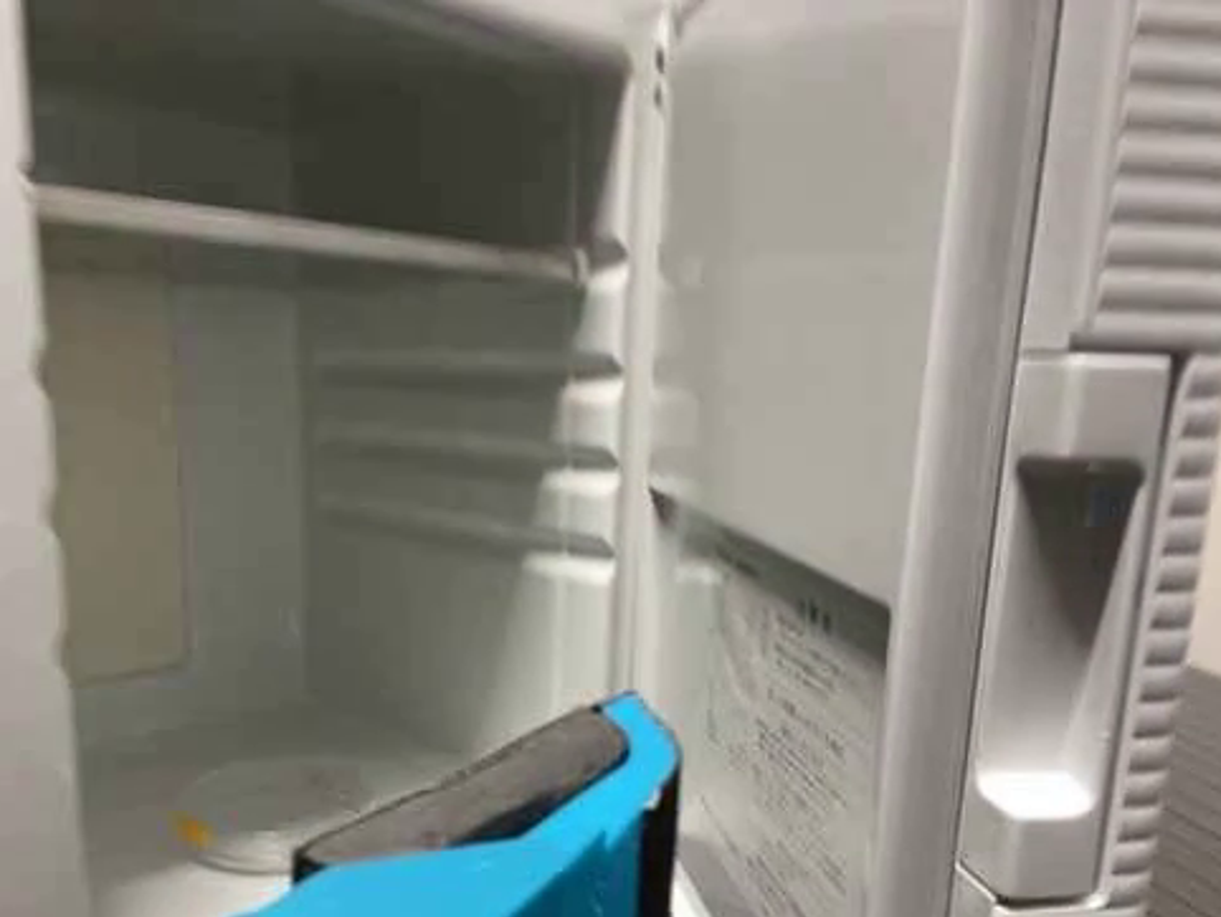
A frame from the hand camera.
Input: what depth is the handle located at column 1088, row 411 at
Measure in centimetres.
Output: 18.6
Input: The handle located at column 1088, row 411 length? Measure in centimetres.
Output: 10.0
